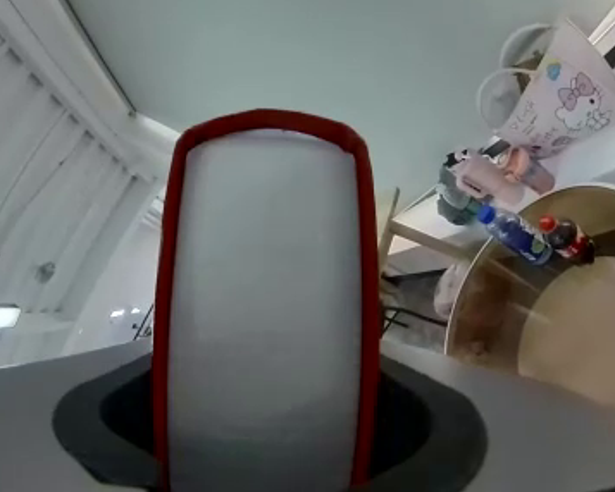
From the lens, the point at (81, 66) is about 0.981 metres away.
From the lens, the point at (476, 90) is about 0.645 metres away.
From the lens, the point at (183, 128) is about 1.560 metres away.
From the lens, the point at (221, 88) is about 1.041 metres away.
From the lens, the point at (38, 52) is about 0.722 metres away.
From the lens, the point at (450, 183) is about 0.839 metres away.
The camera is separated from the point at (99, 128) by 1.508 metres.
